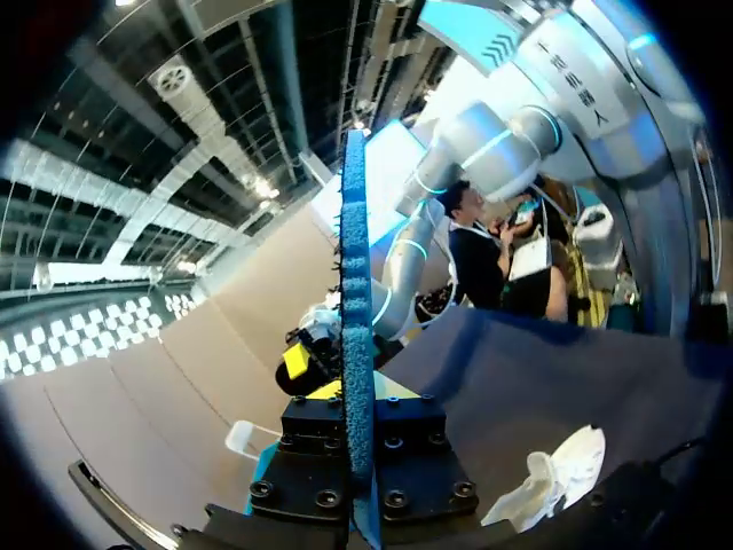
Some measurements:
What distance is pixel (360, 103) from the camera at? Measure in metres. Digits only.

5.7

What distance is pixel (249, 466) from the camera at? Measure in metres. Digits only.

1.6

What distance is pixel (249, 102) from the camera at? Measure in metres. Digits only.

3.8

